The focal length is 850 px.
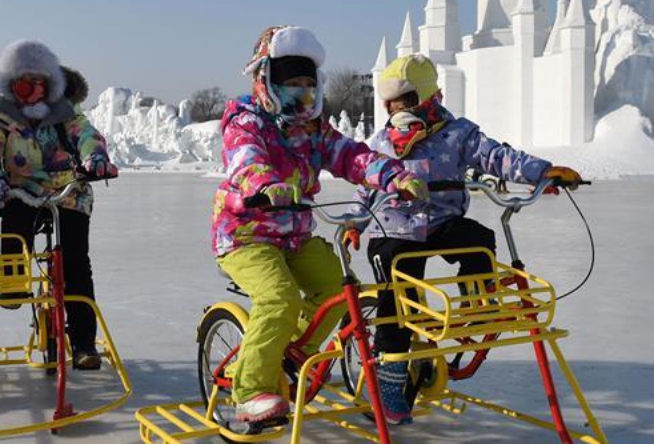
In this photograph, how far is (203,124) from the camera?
224ft

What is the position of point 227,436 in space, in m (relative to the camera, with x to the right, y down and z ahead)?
(-0.40, 0.86, 3.49)

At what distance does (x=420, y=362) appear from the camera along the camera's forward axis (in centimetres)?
388

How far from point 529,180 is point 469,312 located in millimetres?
979

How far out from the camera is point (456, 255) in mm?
3755

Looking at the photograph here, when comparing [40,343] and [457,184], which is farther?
[40,343]

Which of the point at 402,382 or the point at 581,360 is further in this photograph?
the point at 581,360

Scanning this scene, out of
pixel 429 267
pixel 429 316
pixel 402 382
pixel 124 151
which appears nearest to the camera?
pixel 429 316

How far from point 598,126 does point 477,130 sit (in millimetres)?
39814

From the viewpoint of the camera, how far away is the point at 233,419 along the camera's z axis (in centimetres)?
336

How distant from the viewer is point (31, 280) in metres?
4.07

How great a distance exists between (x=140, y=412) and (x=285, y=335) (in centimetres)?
97

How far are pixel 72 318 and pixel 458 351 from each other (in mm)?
2709

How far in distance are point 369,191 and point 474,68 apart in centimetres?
4241

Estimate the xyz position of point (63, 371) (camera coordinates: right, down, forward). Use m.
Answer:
(-1.22, 0.69, 4.04)

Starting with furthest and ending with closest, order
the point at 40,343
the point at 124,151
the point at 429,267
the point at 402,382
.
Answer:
the point at 124,151, the point at 429,267, the point at 40,343, the point at 402,382

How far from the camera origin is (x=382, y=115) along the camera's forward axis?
4569cm

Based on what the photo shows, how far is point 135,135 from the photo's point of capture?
72.7 m

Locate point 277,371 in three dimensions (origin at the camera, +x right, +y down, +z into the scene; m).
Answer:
(-0.19, 0.58, 3.34)

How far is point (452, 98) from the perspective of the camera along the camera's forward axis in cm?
4529

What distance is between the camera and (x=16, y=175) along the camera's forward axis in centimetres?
474

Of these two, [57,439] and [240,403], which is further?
[57,439]

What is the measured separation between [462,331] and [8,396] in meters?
2.88
